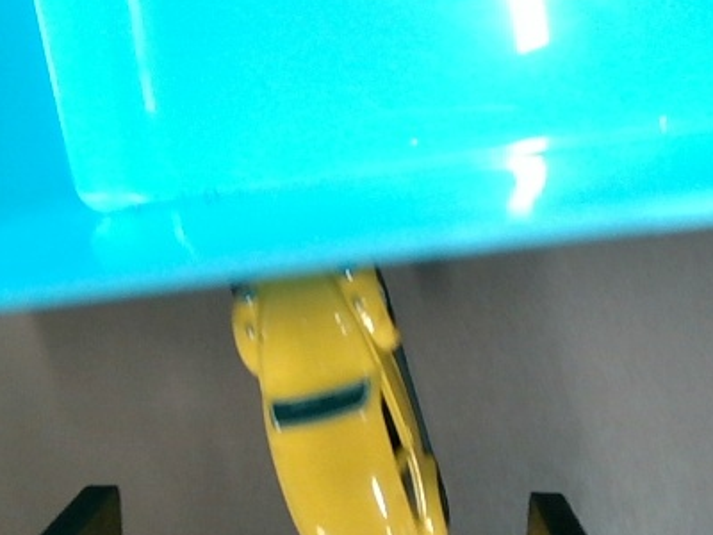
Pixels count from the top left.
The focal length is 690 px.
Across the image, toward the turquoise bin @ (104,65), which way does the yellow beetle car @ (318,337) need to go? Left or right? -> left
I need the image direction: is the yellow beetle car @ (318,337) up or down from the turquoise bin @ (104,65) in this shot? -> down
